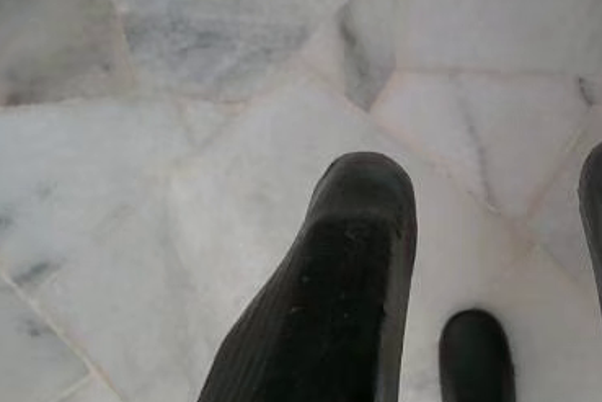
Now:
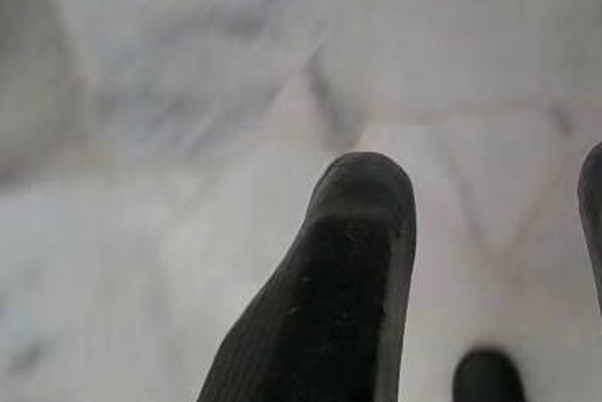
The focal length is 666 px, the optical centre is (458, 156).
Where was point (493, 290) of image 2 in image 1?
[501, 254]
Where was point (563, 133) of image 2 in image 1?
[586, 107]
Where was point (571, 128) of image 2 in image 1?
[595, 104]
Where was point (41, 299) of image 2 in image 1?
[52, 217]
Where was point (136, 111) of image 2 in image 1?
[163, 41]
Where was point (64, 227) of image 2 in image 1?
[81, 149]
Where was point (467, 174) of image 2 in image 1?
[487, 137]
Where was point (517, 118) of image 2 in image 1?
[543, 88]
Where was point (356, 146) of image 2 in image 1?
[379, 98]
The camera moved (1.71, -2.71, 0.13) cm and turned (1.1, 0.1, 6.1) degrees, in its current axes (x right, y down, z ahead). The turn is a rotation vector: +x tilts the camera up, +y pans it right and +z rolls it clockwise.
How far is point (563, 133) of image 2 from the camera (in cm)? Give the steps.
Match in image 1: (586, 107)
Lens distortion: small
Without the rotation = (586, 107) rotated by (-1.1, -0.1, -6.1) degrees = (579, 107)
Shift in y = 107 - 133 = -26 px
Pixels from centre = 107 - 156 = -49 px
Depth = (focal length · move down - pixels from centre · move ahead) / shift = (666 · (-2.71) - (-49) · 0.13) / (-26) = (-1804.86 - (-6.37)) / (-26) = -1798.49 / (-26) = 69.2 cm
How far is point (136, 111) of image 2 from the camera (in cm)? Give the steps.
Match in image 1: (163, 41)
Lens distortion: small
Without the rotation = (163, 41) rotated by (-1.1, -0.1, -6.1) degrees = (153, 86)
Shift in y = 86 - 111 = -25 px
Pixels from centre = 86 - 156 = -70 px
Depth = (focal length · move down - pixels from centre · move ahead) / shift = (666 · (-2.71) - (-70) · 0.13) / (-25) = (-1804.86 - (-9.1)) / (-25) = -1795.76 / (-25) = 71.8 cm
